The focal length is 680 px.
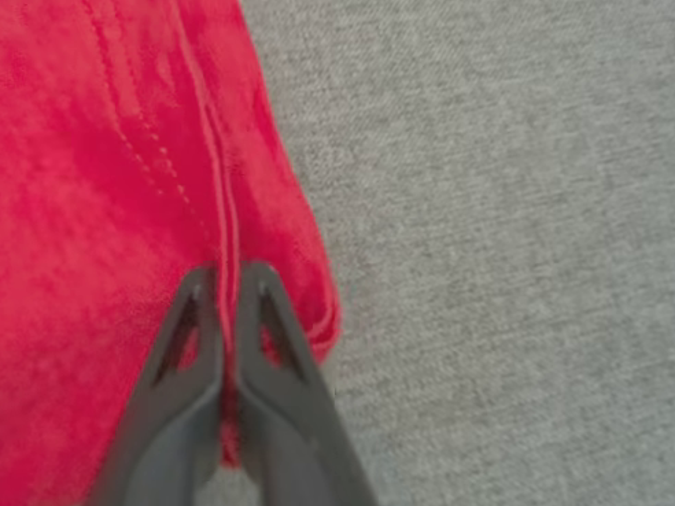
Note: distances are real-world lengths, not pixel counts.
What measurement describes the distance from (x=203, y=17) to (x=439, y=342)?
76 mm

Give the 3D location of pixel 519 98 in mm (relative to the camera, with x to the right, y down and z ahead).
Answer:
(36, -32, 146)

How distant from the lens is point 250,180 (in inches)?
4.87

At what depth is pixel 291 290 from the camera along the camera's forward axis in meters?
0.121

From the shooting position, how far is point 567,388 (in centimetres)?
13.6

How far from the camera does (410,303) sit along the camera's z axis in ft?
0.432

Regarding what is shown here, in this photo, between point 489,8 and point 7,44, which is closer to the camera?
point 7,44

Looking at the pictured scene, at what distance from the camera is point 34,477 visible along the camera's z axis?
4.22 inches

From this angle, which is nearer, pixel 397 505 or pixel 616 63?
pixel 397 505

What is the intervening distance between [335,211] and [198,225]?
0.027m

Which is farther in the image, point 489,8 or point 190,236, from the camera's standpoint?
point 489,8

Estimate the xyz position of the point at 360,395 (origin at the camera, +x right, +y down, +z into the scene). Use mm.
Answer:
(4, 26, 126)

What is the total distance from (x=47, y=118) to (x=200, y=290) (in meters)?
0.048

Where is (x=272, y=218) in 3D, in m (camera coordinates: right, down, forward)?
(-0.012, -0.006, 0.123)

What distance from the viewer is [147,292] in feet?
0.377

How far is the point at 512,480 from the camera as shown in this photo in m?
0.130

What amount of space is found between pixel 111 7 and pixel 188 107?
26 mm

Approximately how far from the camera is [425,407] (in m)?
0.128

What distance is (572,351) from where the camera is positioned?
0.137m

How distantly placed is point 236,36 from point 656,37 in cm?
9.1
